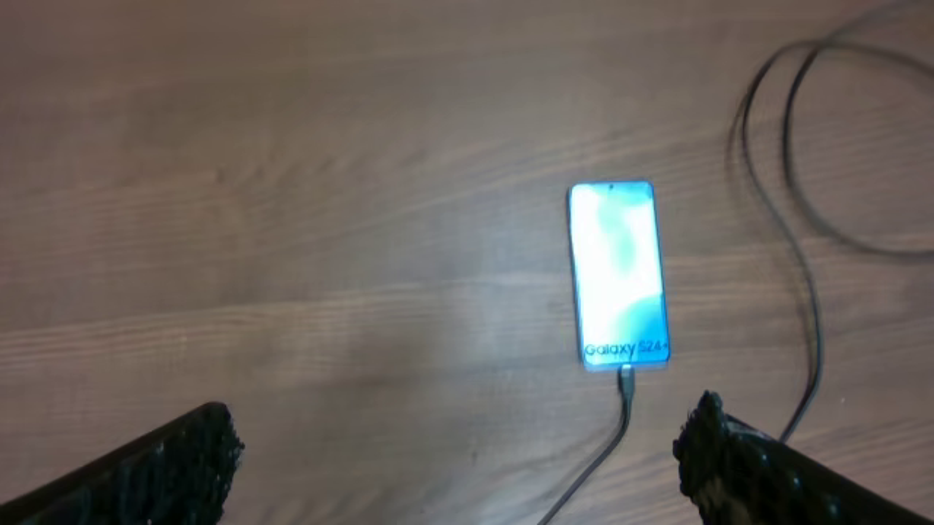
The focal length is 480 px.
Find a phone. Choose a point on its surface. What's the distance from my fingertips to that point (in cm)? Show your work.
Where the fingertips would meet: at (463, 431), depth ~ 9.5 cm
Phone: at (610, 206), depth ~ 41.3 cm
Forward = object depth - fingertip depth = 41.3 - 9.5 = 31.8 cm
Right of the fingertips ~ 12.5 cm
Down from the fingertips ~ -8.3 cm
Straight-line distance = sqrt(forward**2 + right**2 + down**2) = sqrt(31.8**2 + 12.5**2 + (-8.3)**2) = 35.2 cm
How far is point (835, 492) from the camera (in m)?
0.063
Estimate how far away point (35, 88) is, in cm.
42.0
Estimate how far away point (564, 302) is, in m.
0.408
